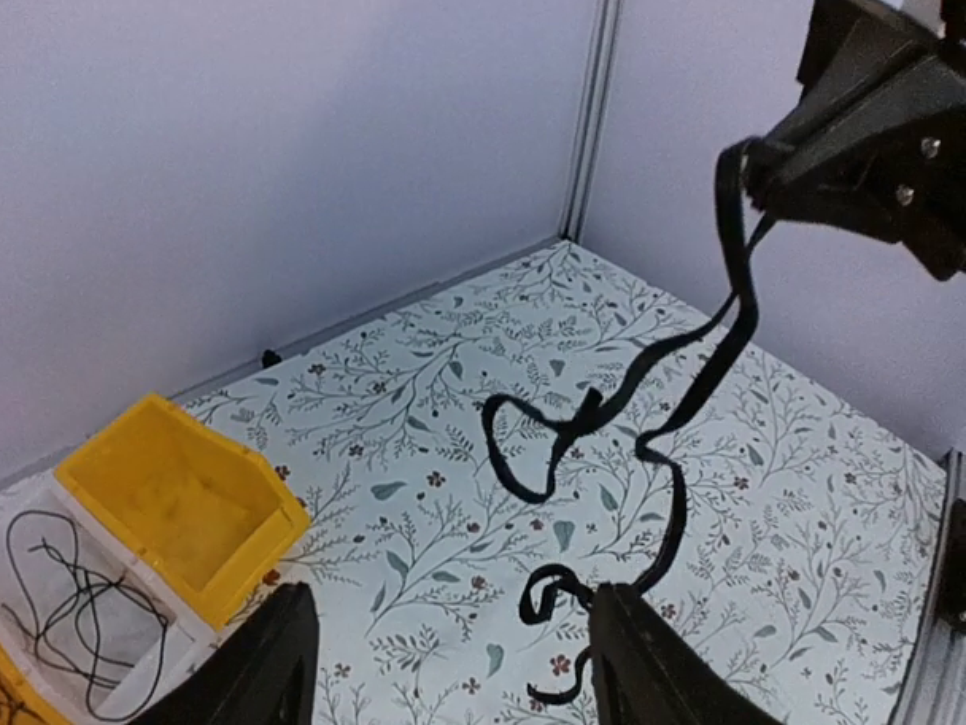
The side-to-side move that centers the gripper on the yellow bin at (197, 503) is 225 mm to the left.
The scene depth at the yellow bin at (197, 503) is 426 mm.
